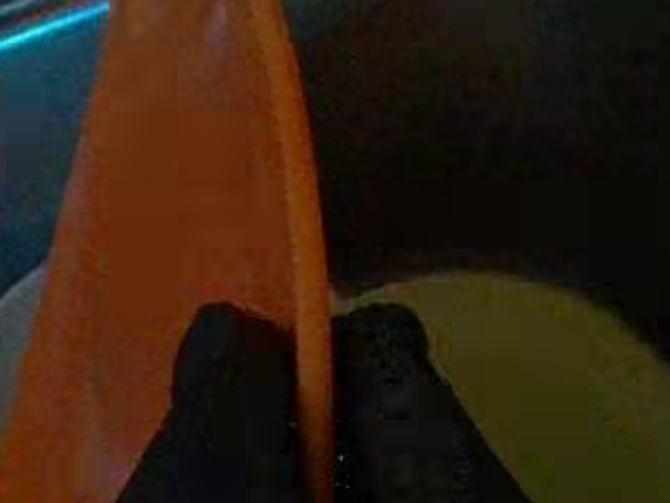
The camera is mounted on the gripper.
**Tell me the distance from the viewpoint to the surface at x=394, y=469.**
6.8 cm

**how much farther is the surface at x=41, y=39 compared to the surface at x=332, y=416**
25.3 cm

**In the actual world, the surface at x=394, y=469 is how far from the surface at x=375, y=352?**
1.5 cm

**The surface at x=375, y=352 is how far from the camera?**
8.1 cm

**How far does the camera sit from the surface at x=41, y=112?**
34.1 cm

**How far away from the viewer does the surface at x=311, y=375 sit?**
7.8 cm

